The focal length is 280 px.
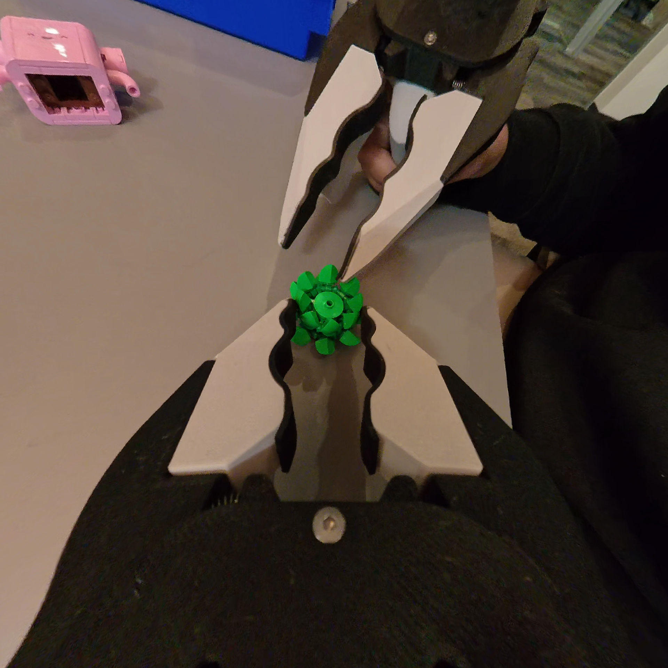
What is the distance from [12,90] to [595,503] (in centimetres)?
44.3

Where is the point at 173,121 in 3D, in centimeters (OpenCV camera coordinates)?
(-12.3, -16.2, 21.3)

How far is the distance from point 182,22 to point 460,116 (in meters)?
0.310

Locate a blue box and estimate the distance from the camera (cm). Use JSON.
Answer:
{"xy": [253, 21], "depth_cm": 26.2}

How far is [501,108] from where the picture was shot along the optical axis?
0.413 ft

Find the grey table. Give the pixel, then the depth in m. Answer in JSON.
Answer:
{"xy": [144, 253], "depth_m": 0.168}

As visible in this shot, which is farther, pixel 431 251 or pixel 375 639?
pixel 431 251

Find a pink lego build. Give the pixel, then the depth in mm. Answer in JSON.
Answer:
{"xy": [65, 72], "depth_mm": 167}

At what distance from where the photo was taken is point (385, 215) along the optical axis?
0.430 ft

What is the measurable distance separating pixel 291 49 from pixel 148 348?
0.323m

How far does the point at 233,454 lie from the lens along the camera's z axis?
65 millimetres

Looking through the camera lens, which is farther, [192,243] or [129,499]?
[192,243]

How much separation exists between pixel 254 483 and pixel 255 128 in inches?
10.64

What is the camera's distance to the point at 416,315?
200 mm

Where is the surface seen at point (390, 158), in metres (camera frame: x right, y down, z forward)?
(0.038, -0.120, 0.192)

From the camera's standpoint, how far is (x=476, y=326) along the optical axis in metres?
0.209

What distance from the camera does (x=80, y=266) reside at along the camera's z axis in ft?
0.510

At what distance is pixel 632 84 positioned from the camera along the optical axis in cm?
196.5

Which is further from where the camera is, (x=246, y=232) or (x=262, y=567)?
(x=246, y=232)

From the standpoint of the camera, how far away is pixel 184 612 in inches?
1.60
